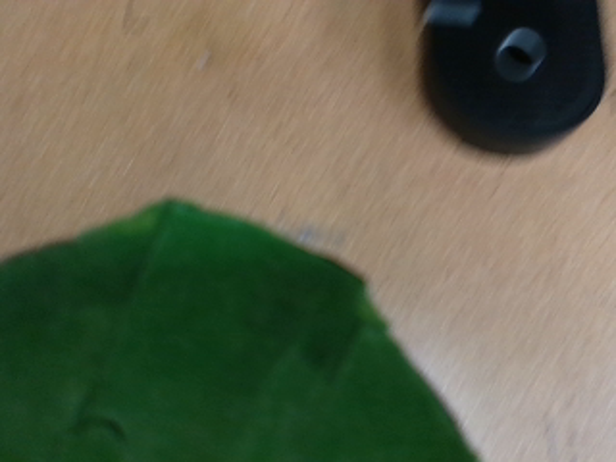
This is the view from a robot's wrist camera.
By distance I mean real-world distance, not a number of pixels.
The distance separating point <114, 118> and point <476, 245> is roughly 0.245 m.
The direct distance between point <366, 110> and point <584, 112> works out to 0.136 m.
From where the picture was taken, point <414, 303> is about 0.362 m away.
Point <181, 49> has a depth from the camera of 0.396 m.
